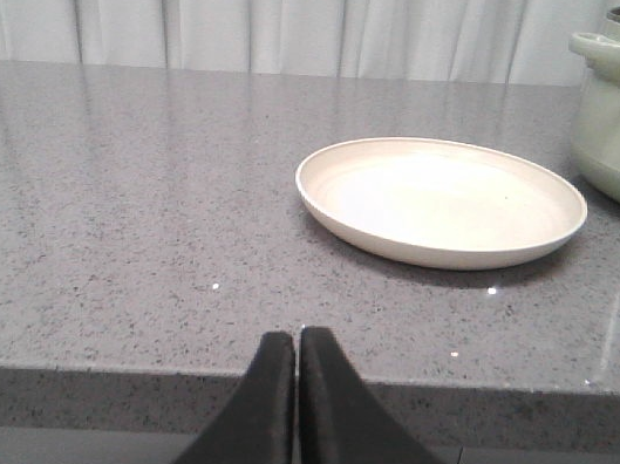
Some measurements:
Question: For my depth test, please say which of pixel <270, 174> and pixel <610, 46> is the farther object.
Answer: pixel <270, 174>

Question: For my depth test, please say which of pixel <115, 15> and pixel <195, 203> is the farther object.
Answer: pixel <115, 15>

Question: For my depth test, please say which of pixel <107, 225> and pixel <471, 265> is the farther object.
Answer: pixel <107, 225>

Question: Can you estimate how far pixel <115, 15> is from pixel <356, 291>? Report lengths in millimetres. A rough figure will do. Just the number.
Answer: 646

